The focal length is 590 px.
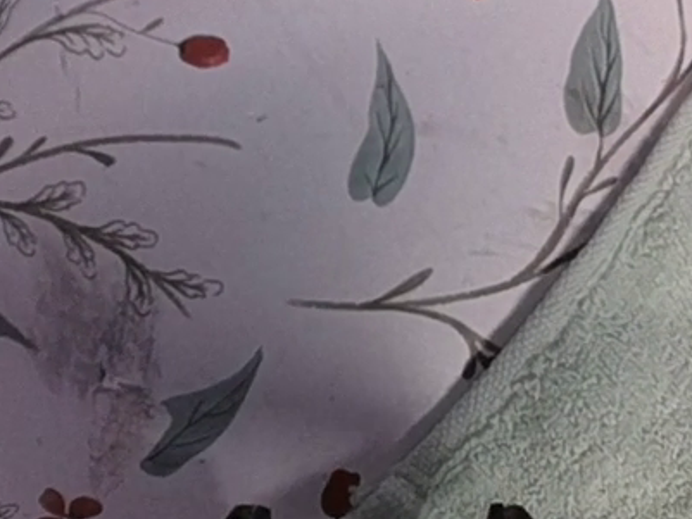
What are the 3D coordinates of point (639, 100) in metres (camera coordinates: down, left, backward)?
(-0.032, -0.059, -0.105)

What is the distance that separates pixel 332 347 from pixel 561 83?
0.064m

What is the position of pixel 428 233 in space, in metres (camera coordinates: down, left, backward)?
(-0.005, -0.014, -0.102)

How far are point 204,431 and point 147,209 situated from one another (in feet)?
0.134

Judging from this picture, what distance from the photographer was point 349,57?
0.307ft

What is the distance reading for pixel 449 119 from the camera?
99mm

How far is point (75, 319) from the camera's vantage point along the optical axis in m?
0.093

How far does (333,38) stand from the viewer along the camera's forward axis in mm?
92

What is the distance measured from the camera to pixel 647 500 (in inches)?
4.44

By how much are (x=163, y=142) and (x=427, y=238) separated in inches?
1.88

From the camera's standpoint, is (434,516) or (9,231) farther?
(434,516)

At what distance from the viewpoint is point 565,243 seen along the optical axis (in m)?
0.108

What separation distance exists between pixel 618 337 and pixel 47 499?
11.9 cm

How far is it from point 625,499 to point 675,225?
2.40 inches

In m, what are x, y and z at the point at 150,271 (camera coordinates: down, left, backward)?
(0.002, 0.032, -0.094)

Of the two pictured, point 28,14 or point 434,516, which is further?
point 434,516

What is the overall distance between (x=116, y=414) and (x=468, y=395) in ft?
0.214

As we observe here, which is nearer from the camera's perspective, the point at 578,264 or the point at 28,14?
the point at 28,14

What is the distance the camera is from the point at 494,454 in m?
0.110

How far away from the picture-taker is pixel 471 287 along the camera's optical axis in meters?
0.106

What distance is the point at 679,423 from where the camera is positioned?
11.7cm
